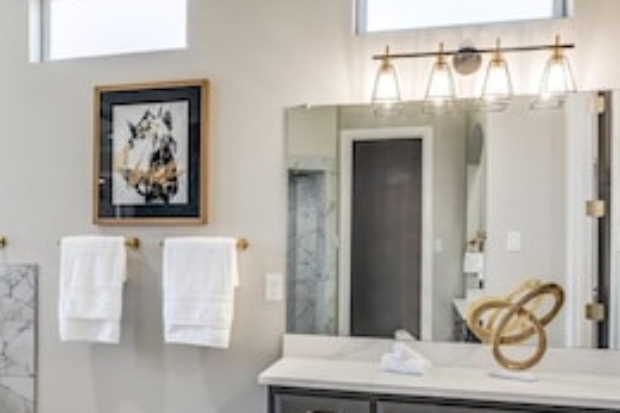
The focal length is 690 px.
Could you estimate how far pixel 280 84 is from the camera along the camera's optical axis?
3070 mm

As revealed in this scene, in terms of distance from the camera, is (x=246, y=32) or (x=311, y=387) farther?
(x=246, y=32)

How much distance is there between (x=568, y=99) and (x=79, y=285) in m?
2.15

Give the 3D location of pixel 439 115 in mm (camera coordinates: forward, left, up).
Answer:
(2966, -491, 361)

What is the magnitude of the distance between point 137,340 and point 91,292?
32 centimetres

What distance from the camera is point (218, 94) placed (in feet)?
10.2

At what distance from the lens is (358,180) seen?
3010 mm

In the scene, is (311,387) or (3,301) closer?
(311,387)

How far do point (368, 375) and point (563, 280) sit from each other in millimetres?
854

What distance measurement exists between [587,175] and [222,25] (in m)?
1.61

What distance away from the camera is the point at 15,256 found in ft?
10.5

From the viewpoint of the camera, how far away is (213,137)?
3102 millimetres

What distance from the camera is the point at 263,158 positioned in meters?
3.07

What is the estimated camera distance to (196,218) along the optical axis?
3.07 metres

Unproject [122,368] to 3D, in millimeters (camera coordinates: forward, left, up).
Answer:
(3125, 894, -769)

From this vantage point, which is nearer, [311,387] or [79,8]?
[311,387]

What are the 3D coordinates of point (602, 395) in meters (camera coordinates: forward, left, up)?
(2.45, -0.91, -0.62)

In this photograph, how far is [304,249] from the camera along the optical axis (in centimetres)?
303

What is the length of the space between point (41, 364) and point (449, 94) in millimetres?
2223

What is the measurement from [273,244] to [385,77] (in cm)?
84

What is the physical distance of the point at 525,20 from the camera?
2980mm
